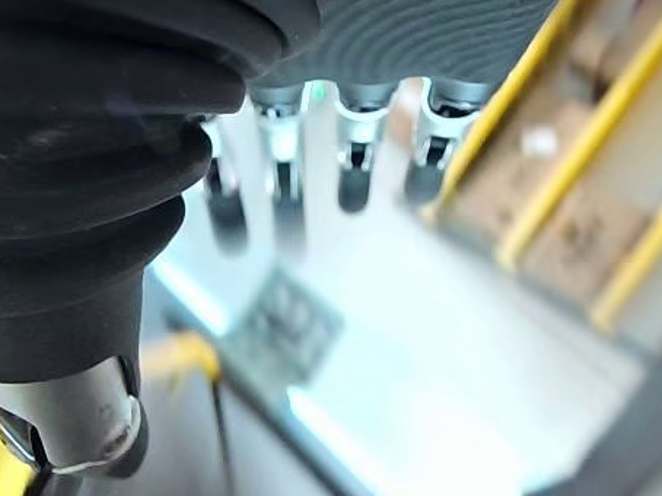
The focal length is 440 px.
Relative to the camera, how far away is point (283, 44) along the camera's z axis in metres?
0.084

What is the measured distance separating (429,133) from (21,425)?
0.583 feet

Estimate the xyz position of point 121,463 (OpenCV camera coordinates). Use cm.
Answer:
(-8.6, 8.9, 17.4)

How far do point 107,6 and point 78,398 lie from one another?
0.405 ft

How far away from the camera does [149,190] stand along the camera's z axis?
8.1 cm

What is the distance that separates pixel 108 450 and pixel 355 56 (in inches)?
6.51

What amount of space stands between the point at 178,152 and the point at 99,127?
0.062 feet

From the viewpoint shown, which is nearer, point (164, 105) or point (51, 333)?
point (164, 105)

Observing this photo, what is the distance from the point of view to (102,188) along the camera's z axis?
0.074m

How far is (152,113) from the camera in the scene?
0.235 feet

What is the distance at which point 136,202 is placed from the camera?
0.080 m

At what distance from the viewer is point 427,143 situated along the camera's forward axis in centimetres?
16.8

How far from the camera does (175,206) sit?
10.4 centimetres

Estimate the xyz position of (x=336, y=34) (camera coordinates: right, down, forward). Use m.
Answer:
(0.001, -0.049, 0.103)

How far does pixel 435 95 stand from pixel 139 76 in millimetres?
101

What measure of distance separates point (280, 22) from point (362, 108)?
0.290ft

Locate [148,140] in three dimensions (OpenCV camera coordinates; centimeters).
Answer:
(-3.4, -2.0, 7.9)

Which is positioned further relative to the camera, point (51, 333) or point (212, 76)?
point (51, 333)

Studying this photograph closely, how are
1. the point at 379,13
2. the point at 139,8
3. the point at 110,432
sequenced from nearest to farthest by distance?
the point at 139,8, the point at 379,13, the point at 110,432

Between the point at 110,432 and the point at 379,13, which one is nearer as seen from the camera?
the point at 379,13

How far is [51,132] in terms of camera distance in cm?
6.2

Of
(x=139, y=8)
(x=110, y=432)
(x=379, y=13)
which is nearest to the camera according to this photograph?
(x=139, y=8)

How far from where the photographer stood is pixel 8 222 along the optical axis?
0.224ft
